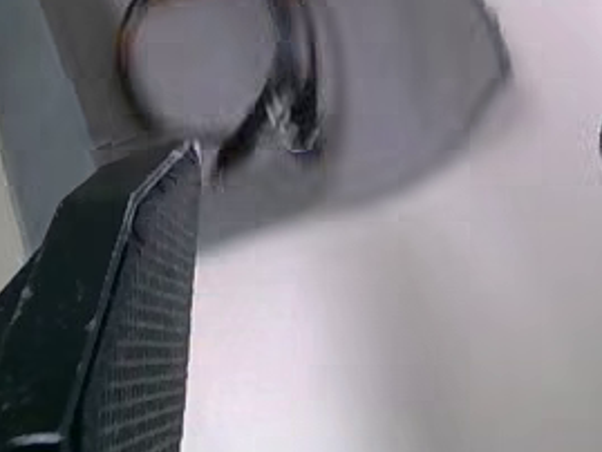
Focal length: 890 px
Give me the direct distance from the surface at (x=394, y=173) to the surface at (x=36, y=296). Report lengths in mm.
Estimated: 153 mm.
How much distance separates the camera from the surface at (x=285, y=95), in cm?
That's 22.1 cm.
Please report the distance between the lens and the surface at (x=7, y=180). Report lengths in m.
Close to 0.200 m.
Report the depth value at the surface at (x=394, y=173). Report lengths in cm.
21.5 cm from the camera.
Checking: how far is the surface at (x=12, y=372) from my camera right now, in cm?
Roughly 6.5 cm.
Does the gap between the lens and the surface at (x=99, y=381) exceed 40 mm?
yep
